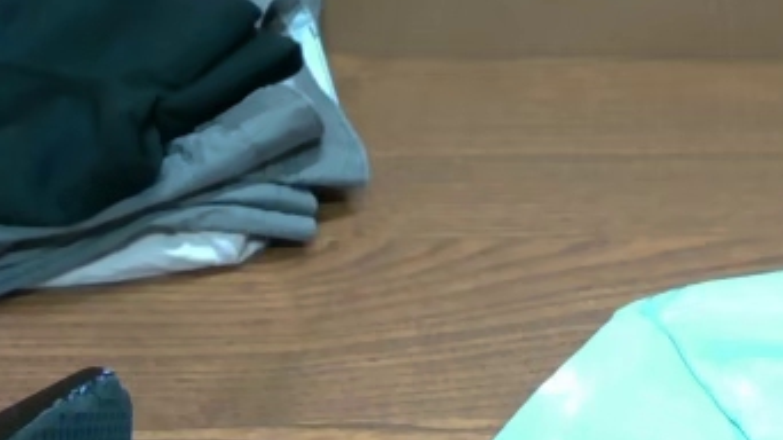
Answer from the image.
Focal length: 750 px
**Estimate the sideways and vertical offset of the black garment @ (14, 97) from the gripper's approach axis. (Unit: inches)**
9.0 in left, 2.4 in down.

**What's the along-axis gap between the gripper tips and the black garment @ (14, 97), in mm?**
About 257 mm.

